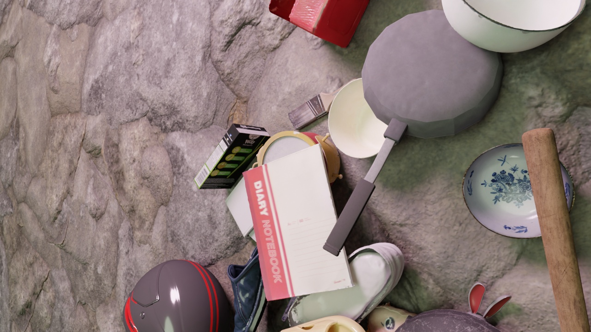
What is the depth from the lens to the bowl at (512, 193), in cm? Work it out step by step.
Edges: (463, 192), (574, 192)
Physical span parallel to the image plane ≈ 13.3 cm
Span in the image = 574 - 463 = 111 px
Focal length ≈ 420 px
Depth = focal length * physical span / span in the image = 420 * 13.3 / 111 = 50.3 cm
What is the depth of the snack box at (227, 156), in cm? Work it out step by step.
Edges: (254, 126), (208, 189)
Physical span parallel to the image plane ≈ 14.6 cm
Span in the image = sqrt((254 - 208)^2 + (189 - 126)^2) = 78 px
Depth = focal length * physical span / span in the image = 420 * 14.6 / 78 = 78.6 cm
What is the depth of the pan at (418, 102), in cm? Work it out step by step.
Edges: (323, 245), (502, 75)
Physical span parallel to the image plane ≈ 31.0 cm
Span in the image = sqrt((502 - 323)^2 + (245 - 75)^2) = 247 px
Depth = focal length * physical span / span in the image = 420 * 31.0 / 247 = 52.7 cm
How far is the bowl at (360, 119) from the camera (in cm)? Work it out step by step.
Edges: (339, 90), (375, 155)
Physical span parallel to the image plane ≈ 10.9 cm
Span in the image = sqrt((375 - 339)^2 + (155 - 90)^2) = 74 px
Depth = focal length * physical span / span in the image = 420 * 10.9 / 74 = 61.9 cm
